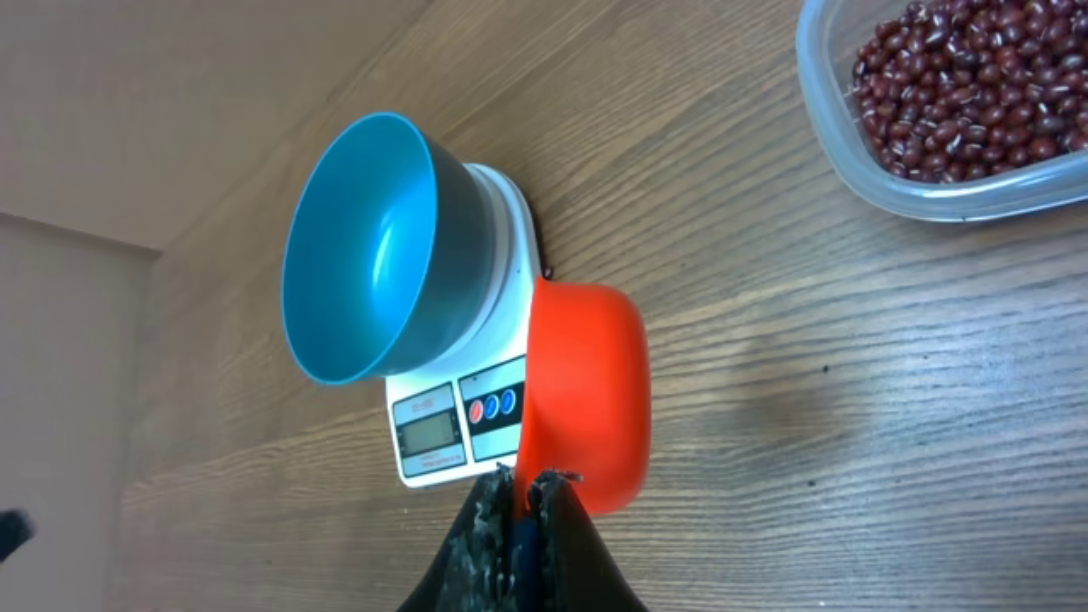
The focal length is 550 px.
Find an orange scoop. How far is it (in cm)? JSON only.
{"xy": [587, 368], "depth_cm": 12.5}
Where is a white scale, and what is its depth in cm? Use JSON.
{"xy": [454, 400], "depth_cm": 37.2}
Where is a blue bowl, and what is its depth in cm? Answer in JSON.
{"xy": [391, 238], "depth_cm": 40.9}
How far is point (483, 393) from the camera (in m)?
0.356
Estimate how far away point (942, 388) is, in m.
0.221
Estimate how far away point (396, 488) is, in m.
0.426
